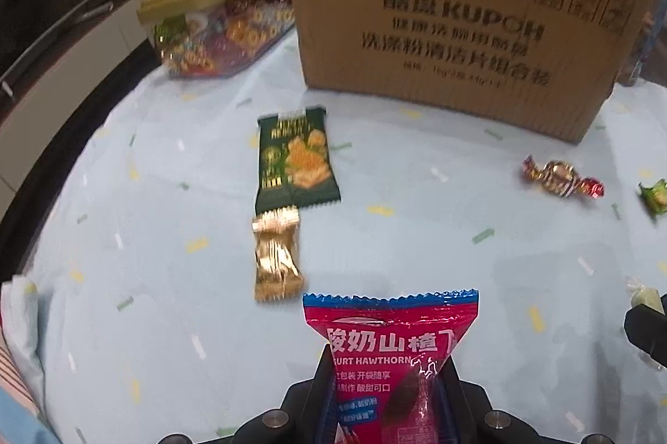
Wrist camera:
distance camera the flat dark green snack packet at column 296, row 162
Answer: 21 cm
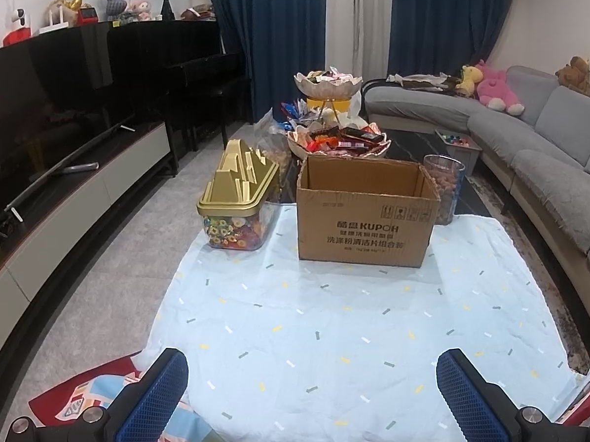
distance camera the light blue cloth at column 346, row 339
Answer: 43 cm
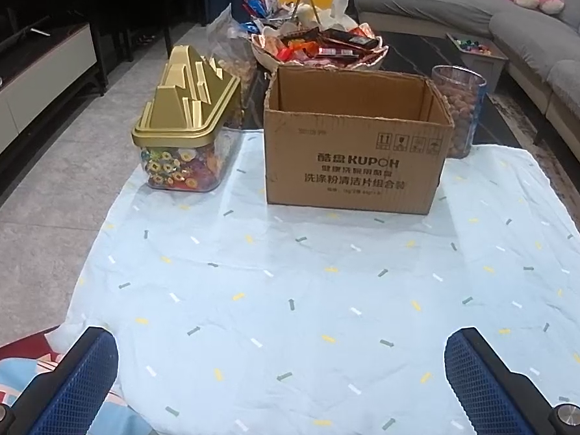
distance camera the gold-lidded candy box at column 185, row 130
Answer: 52 cm
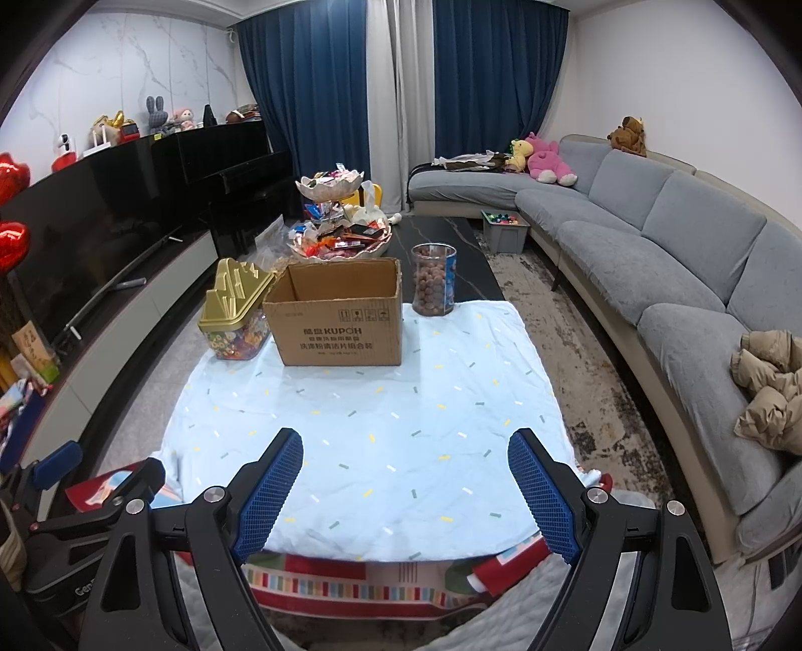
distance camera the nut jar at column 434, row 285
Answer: 64 cm
